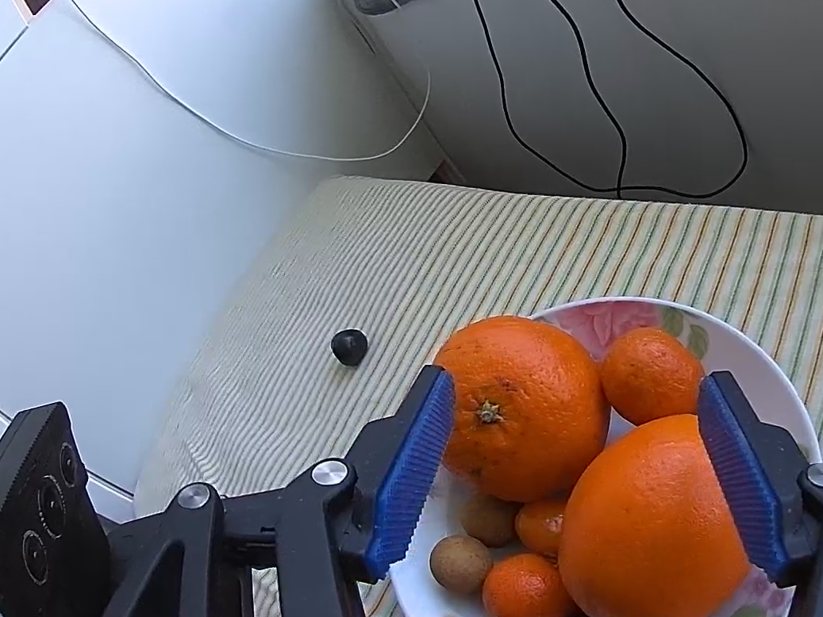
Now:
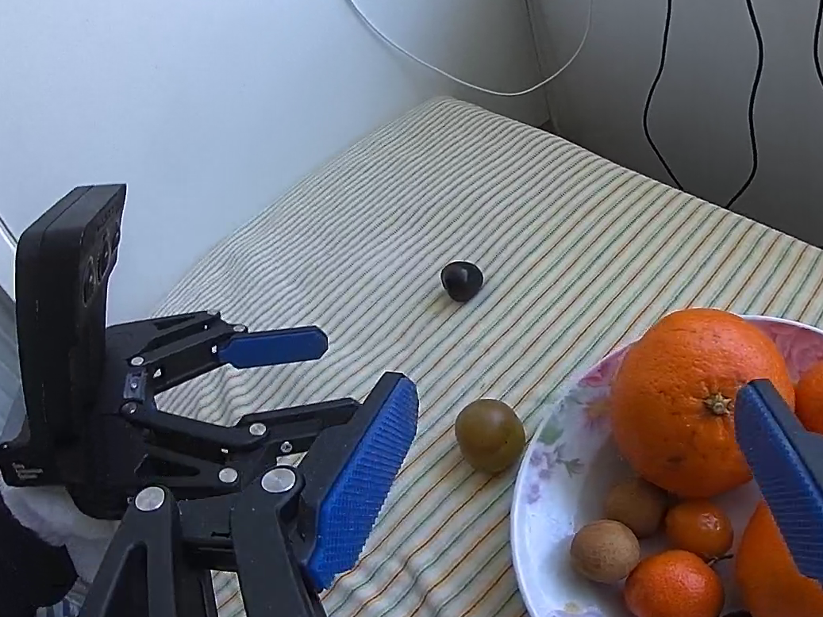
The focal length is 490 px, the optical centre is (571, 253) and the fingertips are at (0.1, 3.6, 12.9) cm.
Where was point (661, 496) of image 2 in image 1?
[506, 506]
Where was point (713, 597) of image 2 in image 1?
[554, 596]
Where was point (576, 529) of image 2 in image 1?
[434, 547]
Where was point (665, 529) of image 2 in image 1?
[517, 536]
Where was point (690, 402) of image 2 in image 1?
[464, 416]
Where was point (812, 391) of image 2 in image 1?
[607, 372]
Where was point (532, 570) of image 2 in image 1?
[410, 588]
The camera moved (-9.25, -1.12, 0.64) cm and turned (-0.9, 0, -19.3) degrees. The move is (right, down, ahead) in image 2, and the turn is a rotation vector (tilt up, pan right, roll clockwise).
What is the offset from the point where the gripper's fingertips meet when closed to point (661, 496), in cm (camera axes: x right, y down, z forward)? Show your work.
Same point in image 1: (506, 506)
Lens distortion: too large to triangulate
Estimated depth ≈ 17.0 cm
Right of the camera ≈ 3.5 cm
Down from the camera ≈ 9.4 cm
From the fingertips = (right, down, depth) − fingertips = (3.5, 9.4, 17.0) − (0.1, 3.6, 12.9) = (3.4, 5.8, 4.1) cm
Between the fingers? no
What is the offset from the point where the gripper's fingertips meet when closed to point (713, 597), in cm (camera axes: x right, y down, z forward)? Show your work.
Same point in image 1: (554, 596)
Lens distortion: too large to triangulate
Estimated depth ≈ 12.9 cm
Right of the camera ≈ 4.8 cm
Down from the camera ≈ 11.6 cm
From the fingertips = (right, down, depth) − fingertips = (4.8, 11.6, 12.9) − (0.1, 3.6, 12.9) = (4.7, 8.0, 0.0) cm
Between the fingers? no
